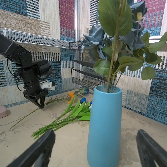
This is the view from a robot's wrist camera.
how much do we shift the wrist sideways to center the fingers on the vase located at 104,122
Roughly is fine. Right: 23mm
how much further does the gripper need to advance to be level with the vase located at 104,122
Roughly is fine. 96mm
